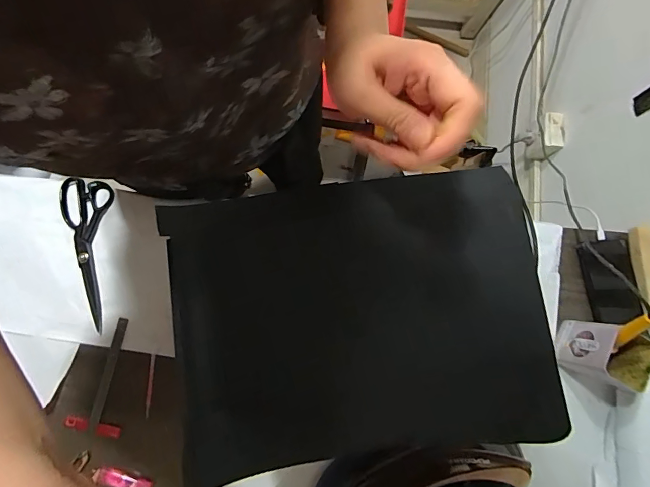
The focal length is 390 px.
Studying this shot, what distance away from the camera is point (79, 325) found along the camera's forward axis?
615 mm

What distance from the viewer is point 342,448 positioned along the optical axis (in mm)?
329

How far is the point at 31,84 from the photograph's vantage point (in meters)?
0.195

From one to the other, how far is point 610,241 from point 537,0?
0.813m

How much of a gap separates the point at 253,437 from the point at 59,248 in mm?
532

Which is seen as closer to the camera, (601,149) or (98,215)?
(98,215)

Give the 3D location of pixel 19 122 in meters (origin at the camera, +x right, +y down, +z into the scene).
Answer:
(-0.172, -0.068, 0.208)

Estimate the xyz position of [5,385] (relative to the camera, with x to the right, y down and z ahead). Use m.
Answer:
(-0.211, 0.093, 0.252)

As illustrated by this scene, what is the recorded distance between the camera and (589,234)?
2.218 feet

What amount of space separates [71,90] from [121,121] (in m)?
0.038

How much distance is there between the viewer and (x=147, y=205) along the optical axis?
62.9 cm

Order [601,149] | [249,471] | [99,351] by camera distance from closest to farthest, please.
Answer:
[249,471], [99,351], [601,149]

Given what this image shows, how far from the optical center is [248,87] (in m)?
0.315

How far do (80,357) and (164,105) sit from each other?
1.654 ft

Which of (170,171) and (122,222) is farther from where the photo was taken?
(122,222)

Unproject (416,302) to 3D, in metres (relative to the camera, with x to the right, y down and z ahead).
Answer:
(0.071, 0.046, 0.318)

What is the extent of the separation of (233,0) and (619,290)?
68.0 cm

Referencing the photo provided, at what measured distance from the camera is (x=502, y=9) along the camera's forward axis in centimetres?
125.2

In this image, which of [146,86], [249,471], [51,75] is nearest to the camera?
[51,75]

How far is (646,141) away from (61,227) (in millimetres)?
1029

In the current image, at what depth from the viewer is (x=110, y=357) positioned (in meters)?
0.599

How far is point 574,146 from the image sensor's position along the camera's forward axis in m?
0.891
